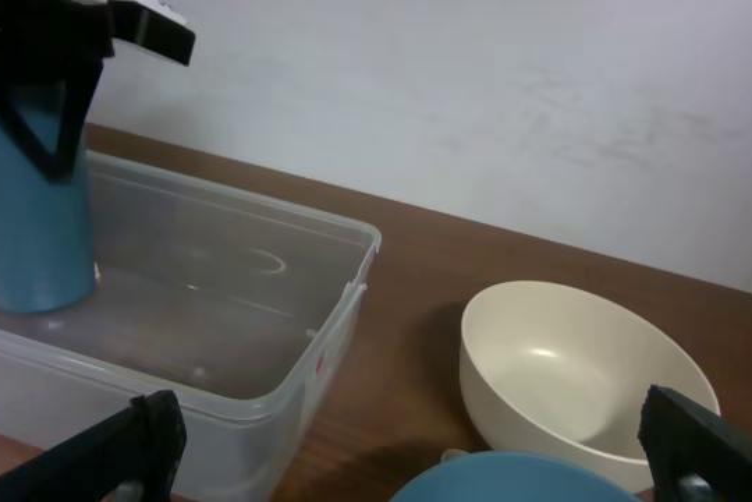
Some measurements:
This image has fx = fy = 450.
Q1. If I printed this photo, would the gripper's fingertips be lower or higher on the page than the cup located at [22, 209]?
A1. In the photo, the gripper's fingertips appear lower than the cup located at [22, 209].

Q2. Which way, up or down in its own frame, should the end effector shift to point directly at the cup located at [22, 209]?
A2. For pointing at the cup located at [22, 209], the required vertical shift in the gripper's frame is down.

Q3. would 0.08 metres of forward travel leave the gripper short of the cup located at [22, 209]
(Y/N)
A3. Y

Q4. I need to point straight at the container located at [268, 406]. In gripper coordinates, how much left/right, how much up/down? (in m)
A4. It's 0.055 metres to the left and 0.063 metres down.

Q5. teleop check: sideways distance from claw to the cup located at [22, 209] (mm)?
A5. It's 243 millimetres to the left.

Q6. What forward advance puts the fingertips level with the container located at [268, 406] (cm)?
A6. About 6.8 centimetres, forward only.

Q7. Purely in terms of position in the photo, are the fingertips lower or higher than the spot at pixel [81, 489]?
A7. The fingertips are higher in the photo.

